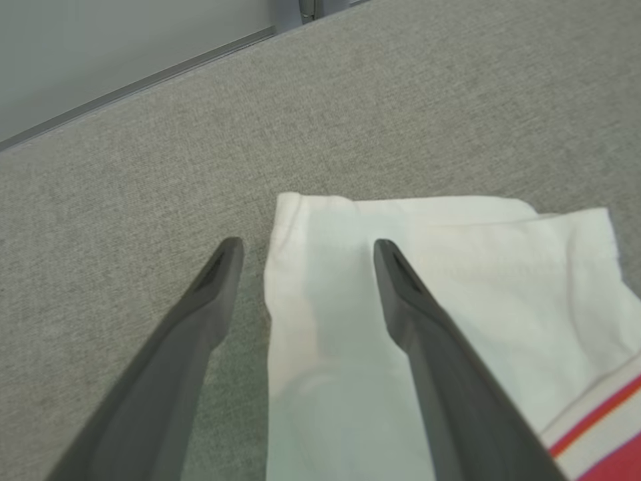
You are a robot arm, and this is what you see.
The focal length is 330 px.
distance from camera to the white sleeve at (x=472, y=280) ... 5 inches
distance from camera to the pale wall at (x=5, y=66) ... 13 inches
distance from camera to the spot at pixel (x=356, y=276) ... 5 inches
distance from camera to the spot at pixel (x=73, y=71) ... 15 inches
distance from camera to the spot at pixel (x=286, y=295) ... 5 inches
